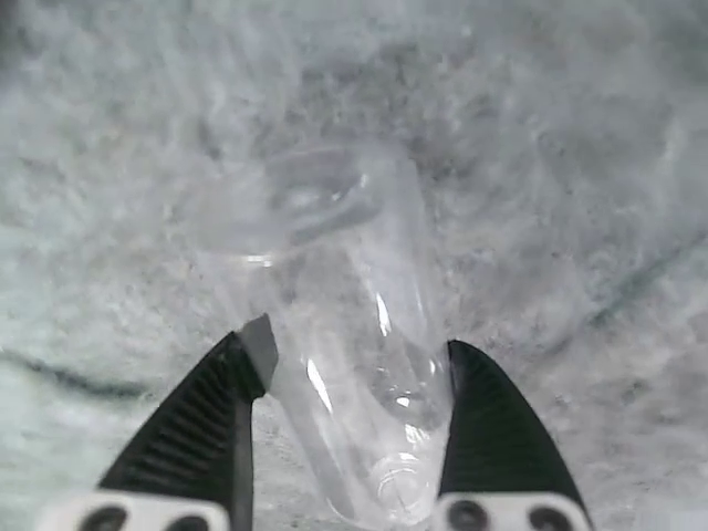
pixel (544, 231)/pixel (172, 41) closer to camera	pixel (172, 41)
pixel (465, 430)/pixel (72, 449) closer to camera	pixel (465, 430)
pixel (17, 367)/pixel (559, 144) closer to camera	pixel (559, 144)
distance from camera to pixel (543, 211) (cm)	12.3
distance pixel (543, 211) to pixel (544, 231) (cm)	0.6
